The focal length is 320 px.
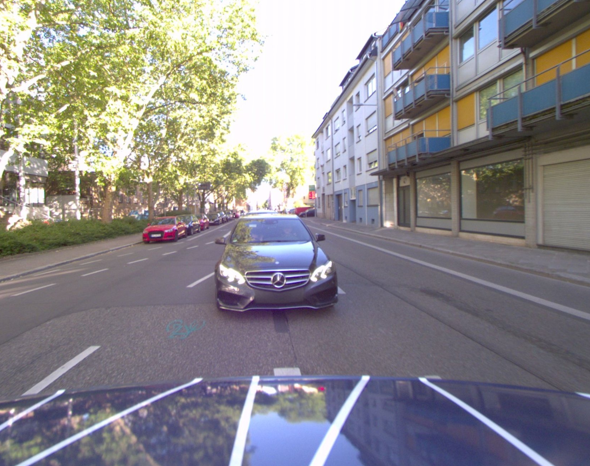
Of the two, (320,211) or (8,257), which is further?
(320,211)

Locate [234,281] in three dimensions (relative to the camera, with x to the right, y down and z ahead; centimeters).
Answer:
(-89, 68, 459)

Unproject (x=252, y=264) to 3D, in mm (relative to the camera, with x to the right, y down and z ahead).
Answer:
(-677, 459, 4902)

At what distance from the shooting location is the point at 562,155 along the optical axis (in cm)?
1021

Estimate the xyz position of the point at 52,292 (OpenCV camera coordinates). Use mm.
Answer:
(-5495, 1343, 6803)

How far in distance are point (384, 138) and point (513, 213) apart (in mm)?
8601

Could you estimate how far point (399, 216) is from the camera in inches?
837

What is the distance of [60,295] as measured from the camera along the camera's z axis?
6528 mm

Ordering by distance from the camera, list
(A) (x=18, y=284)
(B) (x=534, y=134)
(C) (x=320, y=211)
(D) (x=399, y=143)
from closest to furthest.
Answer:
(A) (x=18, y=284), (B) (x=534, y=134), (D) (x=399, y=143), (C) (x=320, y=211)

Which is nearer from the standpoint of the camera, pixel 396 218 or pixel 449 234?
pixel 449 234

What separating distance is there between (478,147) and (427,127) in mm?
5893

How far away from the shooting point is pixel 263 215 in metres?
12.7

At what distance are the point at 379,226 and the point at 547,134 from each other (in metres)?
13.6

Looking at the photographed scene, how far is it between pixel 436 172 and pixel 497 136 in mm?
6437

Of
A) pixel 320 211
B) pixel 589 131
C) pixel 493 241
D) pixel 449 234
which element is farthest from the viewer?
pixel 320 211

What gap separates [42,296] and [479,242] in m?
14.7

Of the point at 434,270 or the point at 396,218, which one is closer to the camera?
the point at 434,270

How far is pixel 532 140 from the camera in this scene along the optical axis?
36.1ft

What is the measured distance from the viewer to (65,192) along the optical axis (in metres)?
42.3

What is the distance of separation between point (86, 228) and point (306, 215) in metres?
38.6

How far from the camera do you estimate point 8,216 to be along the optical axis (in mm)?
18568

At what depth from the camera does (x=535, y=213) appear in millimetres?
11173

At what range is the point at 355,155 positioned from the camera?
1165 inches
